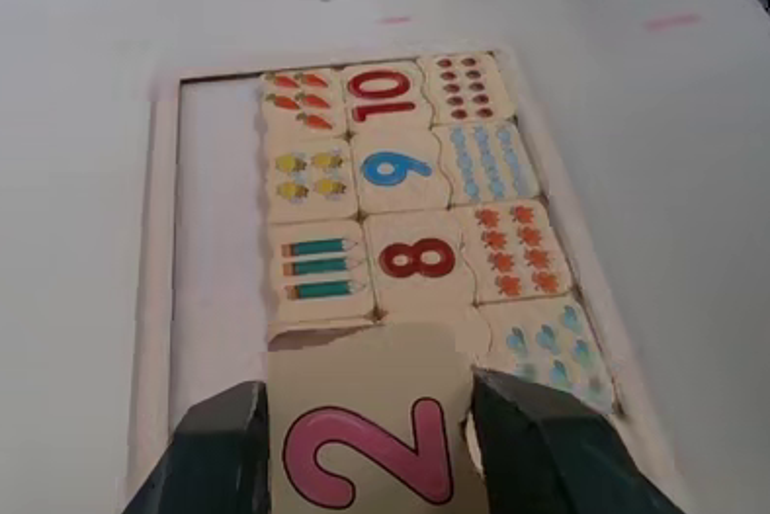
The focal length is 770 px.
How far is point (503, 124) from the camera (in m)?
0.25
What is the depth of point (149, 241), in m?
0.23
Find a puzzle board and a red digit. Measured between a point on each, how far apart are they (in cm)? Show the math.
Puzzle board: at (448, 212), depth ≈ 22.7 cm
Red digit: at (401, 260), depth ≈ 21.7 cm
Offset across the image ≈ 2.1 cm
Depth offset = 22.7 - 21.7 = 1.0 cm
Total distance = sqrt(offset across the image^2 + depth offset^2) = sqrt(2.1^2 + 1.0^2) = 2.3 cm
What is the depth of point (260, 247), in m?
0.23
